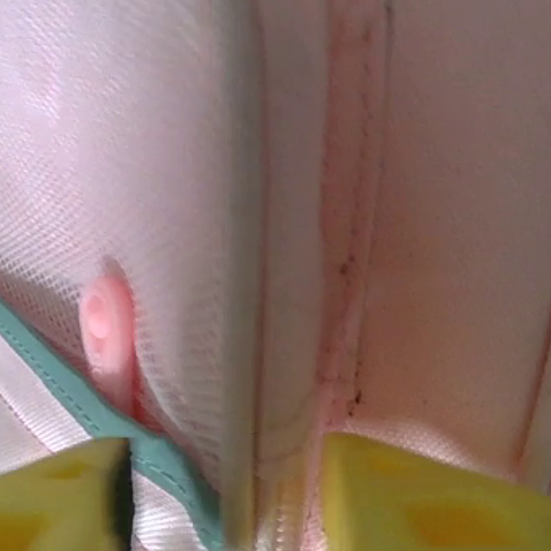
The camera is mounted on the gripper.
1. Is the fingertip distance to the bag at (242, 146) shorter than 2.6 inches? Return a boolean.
true
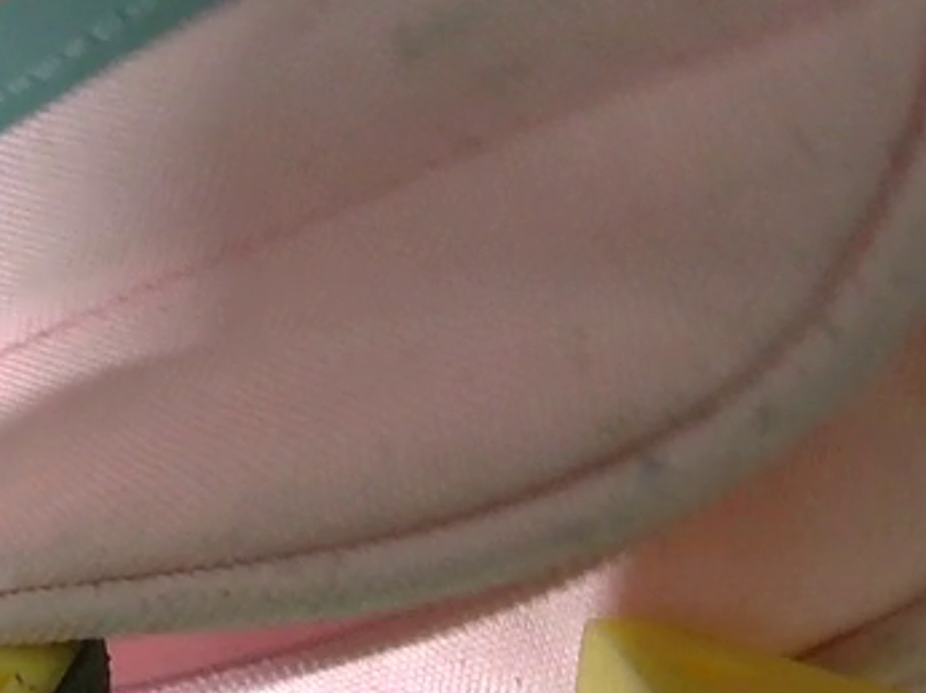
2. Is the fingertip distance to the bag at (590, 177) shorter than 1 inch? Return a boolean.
false
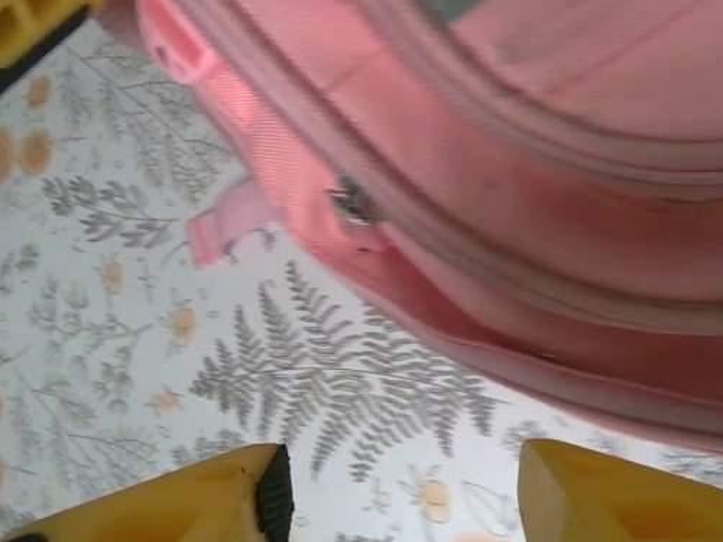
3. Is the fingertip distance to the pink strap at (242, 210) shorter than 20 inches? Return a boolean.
true
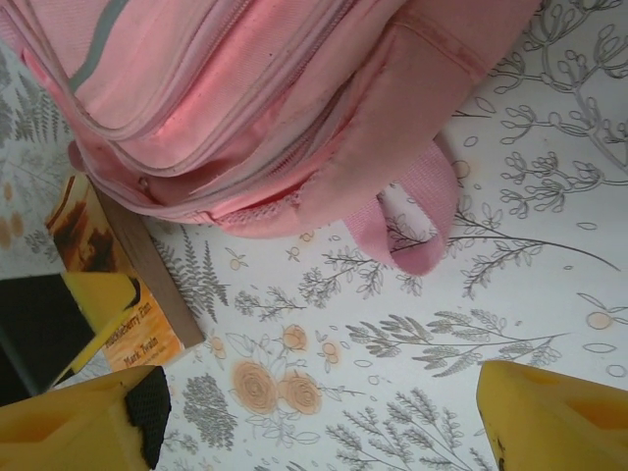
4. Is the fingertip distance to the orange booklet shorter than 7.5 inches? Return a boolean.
false
